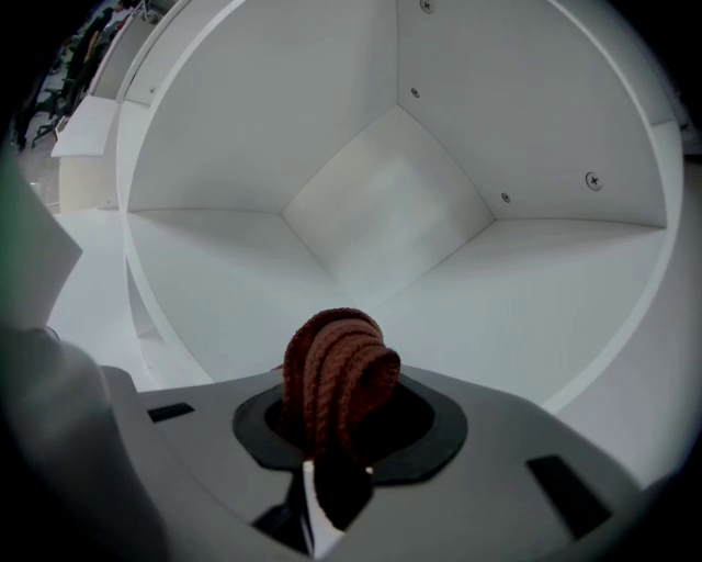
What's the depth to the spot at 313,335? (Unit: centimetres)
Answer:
Around 7.0 centimetres.
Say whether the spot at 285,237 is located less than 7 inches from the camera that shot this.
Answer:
nope
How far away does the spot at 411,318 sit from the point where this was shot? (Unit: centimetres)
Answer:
The spot at 411,318 sits about 18.7 centimetres away.
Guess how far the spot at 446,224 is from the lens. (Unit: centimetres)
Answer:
About 24.3 centimetres.
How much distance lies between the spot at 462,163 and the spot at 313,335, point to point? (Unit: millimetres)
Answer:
approx 303 millimetres
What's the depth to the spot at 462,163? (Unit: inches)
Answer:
Roughly 7.7 inches from the viewpoint.
